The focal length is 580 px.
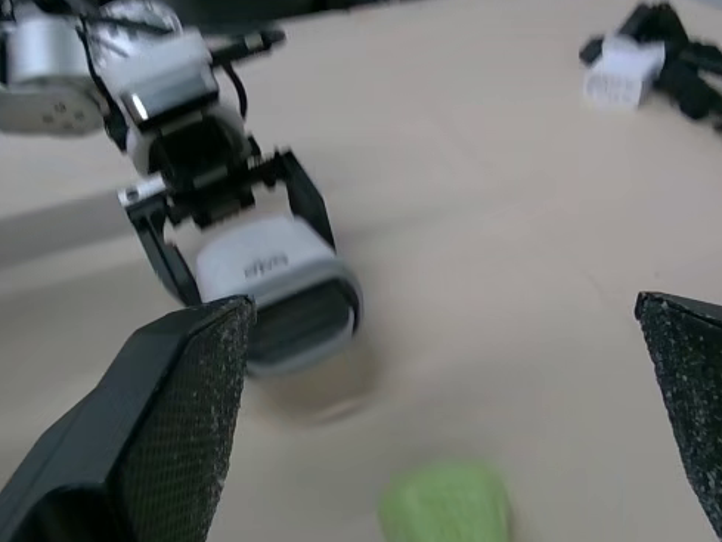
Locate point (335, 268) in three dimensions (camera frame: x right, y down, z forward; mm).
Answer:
(-11, -1, 262)

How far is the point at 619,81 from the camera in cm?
46.7

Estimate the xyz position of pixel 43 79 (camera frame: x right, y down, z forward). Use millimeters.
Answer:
(-181, -110, 337)

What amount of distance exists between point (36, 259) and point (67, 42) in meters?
0.14

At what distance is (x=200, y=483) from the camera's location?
3.07 inches

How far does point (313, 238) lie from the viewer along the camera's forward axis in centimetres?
28.0

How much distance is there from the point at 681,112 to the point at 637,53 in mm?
62

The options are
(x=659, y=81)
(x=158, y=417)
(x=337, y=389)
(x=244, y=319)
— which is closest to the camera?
(x=158, y=417)

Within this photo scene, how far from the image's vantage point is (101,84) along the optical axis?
0.34m

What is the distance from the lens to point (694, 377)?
0.08m

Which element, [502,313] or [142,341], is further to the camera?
[502,313]

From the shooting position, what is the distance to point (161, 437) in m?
0.07

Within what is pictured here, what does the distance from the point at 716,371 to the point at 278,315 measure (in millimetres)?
200

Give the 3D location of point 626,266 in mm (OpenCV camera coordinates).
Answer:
(157, -3, 332)

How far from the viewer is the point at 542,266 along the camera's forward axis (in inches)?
13.25

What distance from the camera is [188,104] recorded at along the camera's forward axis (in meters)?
0.29

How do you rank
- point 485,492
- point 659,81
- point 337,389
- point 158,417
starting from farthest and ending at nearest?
point 659,81 > point 337,389 > point 485,492 > point 158,417

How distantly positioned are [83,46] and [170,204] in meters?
0.12

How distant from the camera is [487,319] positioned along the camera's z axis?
0.31 m

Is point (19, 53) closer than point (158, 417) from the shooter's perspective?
No

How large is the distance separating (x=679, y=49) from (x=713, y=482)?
50.4 cm

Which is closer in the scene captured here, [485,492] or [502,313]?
[485,492]

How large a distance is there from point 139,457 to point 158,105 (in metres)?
0.26
